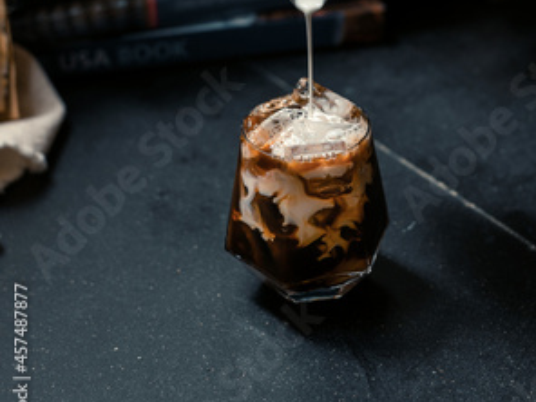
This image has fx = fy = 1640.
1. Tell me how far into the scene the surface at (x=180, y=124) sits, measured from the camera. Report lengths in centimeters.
95.8 centimeters.
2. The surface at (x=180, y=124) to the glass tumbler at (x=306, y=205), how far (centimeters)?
20.0 centimeters.
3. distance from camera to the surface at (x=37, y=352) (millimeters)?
789 millimeters.
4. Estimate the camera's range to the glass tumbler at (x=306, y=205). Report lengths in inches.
30.5 inches.
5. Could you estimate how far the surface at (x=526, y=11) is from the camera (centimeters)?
107.2 centimeters.
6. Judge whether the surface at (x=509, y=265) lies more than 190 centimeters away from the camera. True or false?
False.
